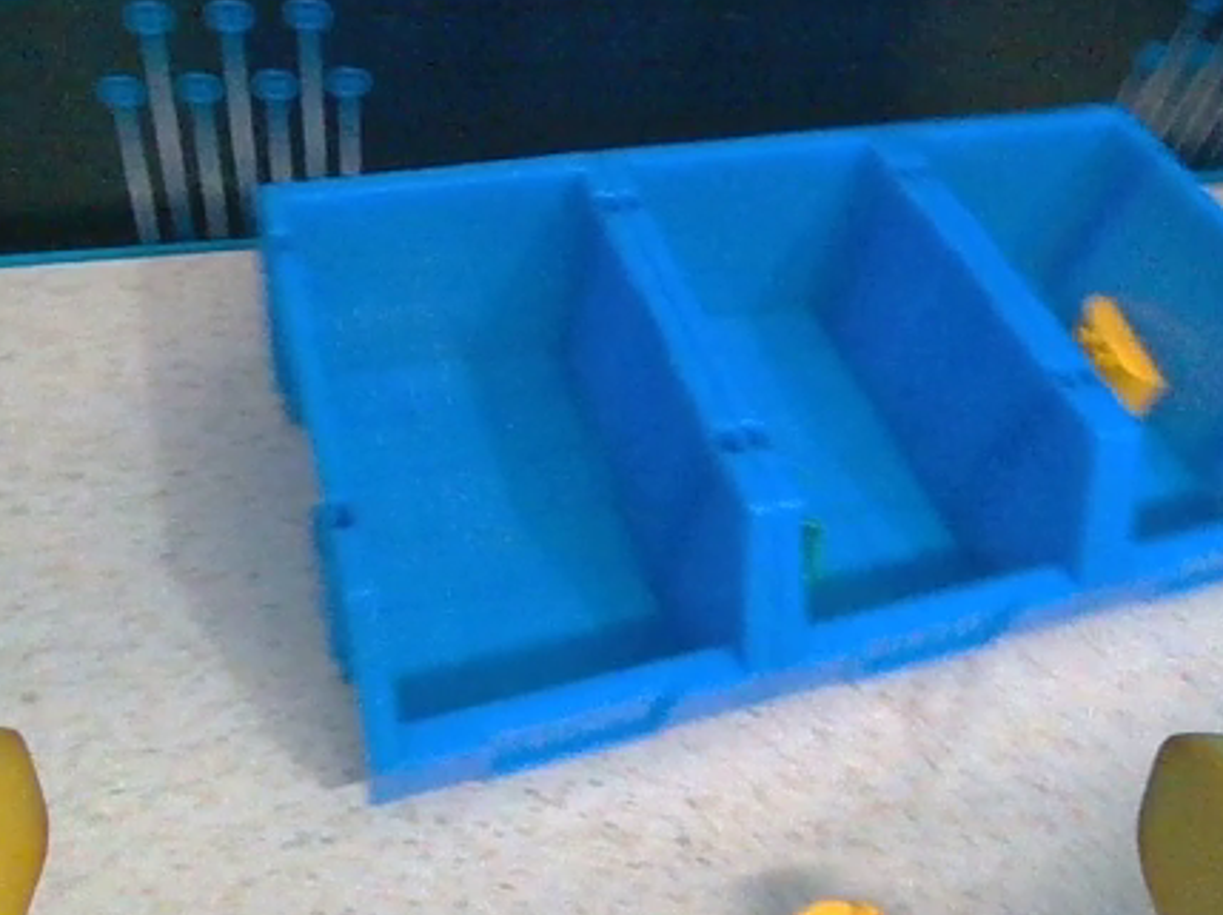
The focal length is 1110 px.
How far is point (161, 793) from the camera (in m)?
0.41
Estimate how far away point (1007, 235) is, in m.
0.63
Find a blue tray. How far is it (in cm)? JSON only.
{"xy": [725, 423], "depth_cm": 41.3}
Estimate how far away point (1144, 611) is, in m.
0.52
